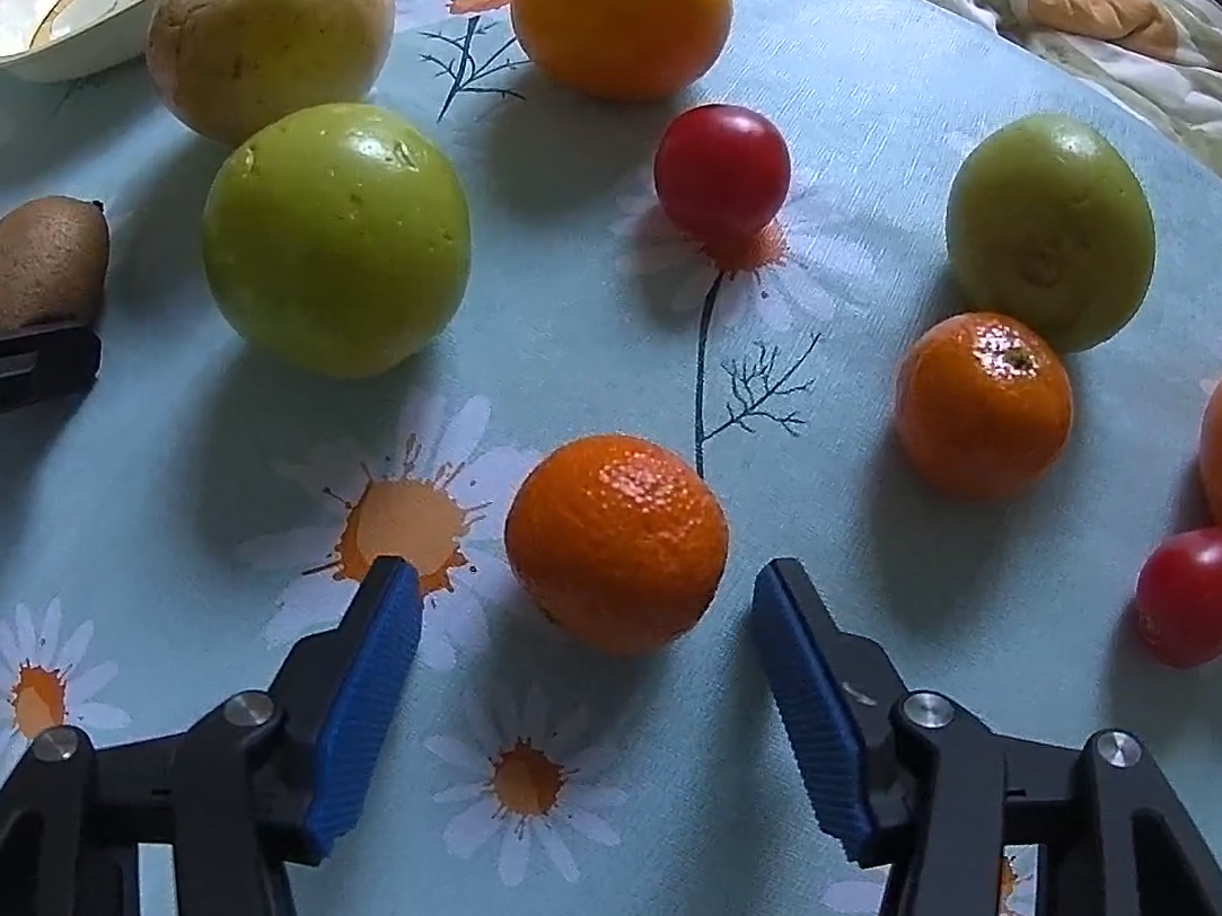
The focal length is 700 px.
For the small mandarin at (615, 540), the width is 3.3 cm.
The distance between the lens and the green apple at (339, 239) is 10.6 cm.
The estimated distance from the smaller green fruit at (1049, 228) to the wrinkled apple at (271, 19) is 17.3 cm.
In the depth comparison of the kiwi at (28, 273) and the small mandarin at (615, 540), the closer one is the small mandarin.
